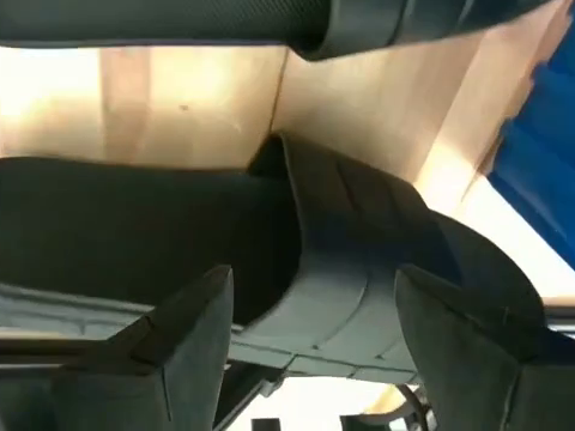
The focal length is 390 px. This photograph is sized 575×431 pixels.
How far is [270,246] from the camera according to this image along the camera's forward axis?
0.557 ft

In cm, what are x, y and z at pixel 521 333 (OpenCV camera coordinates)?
(4.0, 2.0, 6.7)

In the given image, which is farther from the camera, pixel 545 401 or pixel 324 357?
pixel 324 357

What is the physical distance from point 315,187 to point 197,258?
0.057 meters

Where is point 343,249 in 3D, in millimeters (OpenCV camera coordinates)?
(19, 12, 137)

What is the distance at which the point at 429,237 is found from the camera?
0.520 ft

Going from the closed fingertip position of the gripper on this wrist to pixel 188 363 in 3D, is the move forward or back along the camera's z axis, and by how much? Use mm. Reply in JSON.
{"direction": "back", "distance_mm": 42}

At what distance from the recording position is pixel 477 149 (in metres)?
0.231

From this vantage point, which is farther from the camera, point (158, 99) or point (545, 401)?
point (158, 99)

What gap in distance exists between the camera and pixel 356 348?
153 millimetres

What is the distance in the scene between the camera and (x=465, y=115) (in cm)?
21.6

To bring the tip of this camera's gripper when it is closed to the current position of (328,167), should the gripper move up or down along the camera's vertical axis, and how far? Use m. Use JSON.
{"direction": "up", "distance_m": 0.039}

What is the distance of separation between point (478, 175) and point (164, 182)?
18.8 cm

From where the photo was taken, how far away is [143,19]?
0.138 metres

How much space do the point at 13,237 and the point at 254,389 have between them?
0.149 m

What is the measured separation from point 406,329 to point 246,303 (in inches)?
2.60

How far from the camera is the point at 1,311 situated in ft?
0.490

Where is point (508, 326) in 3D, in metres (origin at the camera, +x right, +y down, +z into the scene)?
(0.040, 0.020, 0.070)

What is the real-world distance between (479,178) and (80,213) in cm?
22.6

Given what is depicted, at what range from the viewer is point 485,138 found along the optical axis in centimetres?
22.7

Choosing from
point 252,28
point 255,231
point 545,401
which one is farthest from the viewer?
point 255,231

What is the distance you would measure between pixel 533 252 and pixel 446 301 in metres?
0.266

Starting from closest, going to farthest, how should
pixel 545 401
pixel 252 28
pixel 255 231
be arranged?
pixel 545 401 < pixel 252 28 < pixel 255 231

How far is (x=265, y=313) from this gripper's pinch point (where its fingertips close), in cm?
4.2

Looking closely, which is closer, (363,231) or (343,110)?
(363,231)

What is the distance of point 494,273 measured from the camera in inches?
6.46

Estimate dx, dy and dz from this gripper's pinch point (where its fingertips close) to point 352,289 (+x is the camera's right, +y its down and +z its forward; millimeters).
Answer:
(12, 8, 27)
